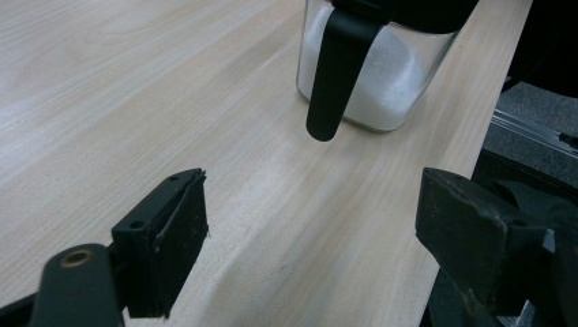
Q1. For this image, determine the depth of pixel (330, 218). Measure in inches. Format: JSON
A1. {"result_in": 5.7}

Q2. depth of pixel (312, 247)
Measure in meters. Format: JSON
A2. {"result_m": 0.135}

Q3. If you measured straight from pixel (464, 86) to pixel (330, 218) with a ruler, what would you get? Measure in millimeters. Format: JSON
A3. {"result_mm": 149}

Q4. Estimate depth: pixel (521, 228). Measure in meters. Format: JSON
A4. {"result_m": 0.062}

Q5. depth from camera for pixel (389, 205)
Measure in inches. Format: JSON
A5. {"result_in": 6.0}

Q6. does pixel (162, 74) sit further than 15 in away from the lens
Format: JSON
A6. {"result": false}

